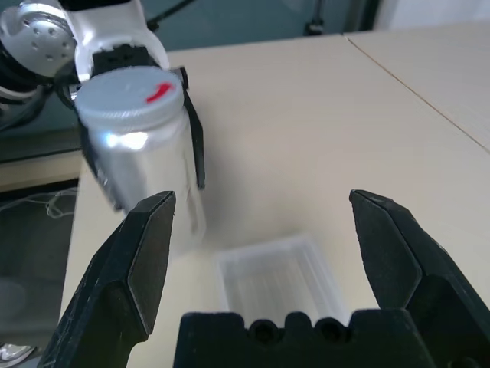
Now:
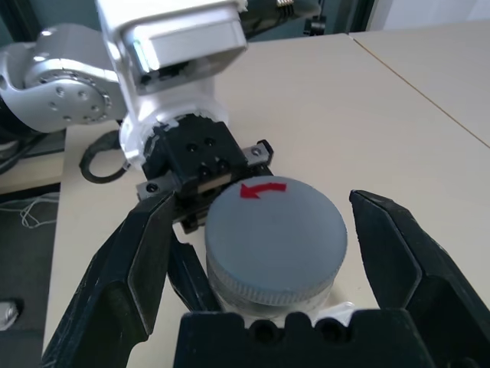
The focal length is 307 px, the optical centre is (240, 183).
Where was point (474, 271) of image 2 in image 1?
[428, 221]
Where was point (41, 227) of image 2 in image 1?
[64, 217]
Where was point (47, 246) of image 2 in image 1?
[67, 234]
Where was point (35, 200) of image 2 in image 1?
[59, 193]
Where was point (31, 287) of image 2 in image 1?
[51, 269]
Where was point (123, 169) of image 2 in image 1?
hidden
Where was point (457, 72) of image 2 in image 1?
[446, 58]
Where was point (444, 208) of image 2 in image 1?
[409, 170]
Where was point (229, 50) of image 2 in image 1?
out of view
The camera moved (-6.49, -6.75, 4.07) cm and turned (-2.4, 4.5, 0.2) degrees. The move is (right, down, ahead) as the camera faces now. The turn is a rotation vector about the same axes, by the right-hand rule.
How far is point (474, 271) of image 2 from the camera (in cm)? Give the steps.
In image 1: (428, 221)
Lens distortion: small
Without the rotation = (428, 221) rotated by (2.4, -4.5, -0.2) degrees = (396, 206)
Parallax in x = 396 − 474 = -78 px
Pixels from centre = 396 − 240 = 156 px
Depth = (focal length × move right − pixels from centre × move ahead) ÷ parallax = (307 × (-6.49) − 156 × 4.07) ÷ (-78) = (-1992.43 − 634.92) ÷ (-78) = -2627.35 ÷ (-78) = 33.7 cm
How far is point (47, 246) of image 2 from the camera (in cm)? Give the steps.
In image 1: (67, 234)
Lens distortion: small
Without the rotation = (67, 234) rotated by (2.4, -4.5, -0.2) degrees = (35, 224)
Parallax in y = 224 − 246 = -22 px
Pixels from centre = 224 − 183 = 41 px
Depth = (focal length × move down − pixels from centre × move ahead) ÷ parallax = (307 × (-6.75) − 41 × 4.07) ÷ (-22) = (-2072.25 − 166.87) ÷ (-22) = -2239.12 ÷ (-22) = 101.8 cm
